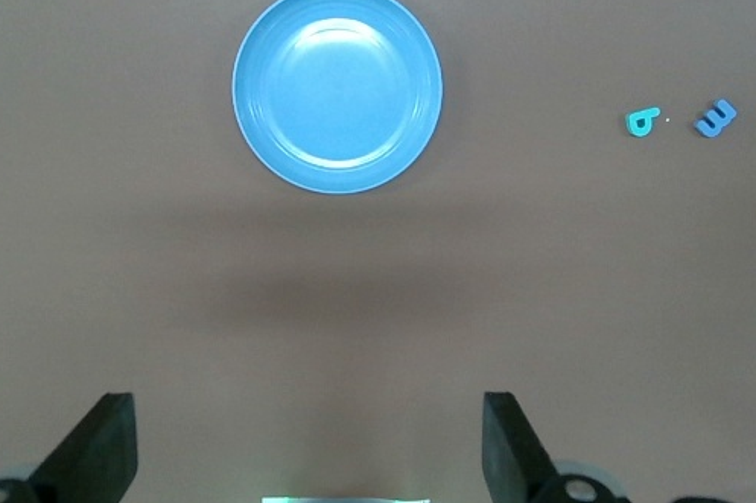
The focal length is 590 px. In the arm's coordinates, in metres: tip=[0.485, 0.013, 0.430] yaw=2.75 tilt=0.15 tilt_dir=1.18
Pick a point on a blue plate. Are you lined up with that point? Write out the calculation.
Blue plate: at (338, 73)
Where the gripper would land: (337, 142)
Offset right in the picture ≈ 0.003 m
Offset up in the picture ≈ 0.067 m
Picture right, in the arm's axes = (cos(yaw), sin(yaw)) = (cos(2.75), sin(2.75)) = (-0.924, 0.382)
Picture up, in the arm's axes = (-sin(yaw), cos(yaw)) = (-0.382, -0.924)
Move = offset right * picture right + offset up * picture up = 0.003 * (-0.924, 0.382) + 0.067 * (-0.382, -0.924) = (-0.028, -0.061) m
Target = tip + move = (0.485, 0.013) + (-0.028, -0.061) = (0.457, -0.048) m
Length of the move = sqrt((-0.028)^2 + (-0.061)^2) = 0.067 m
Lined up (within 0.02 m)? 0.067 >= 0.02, so no
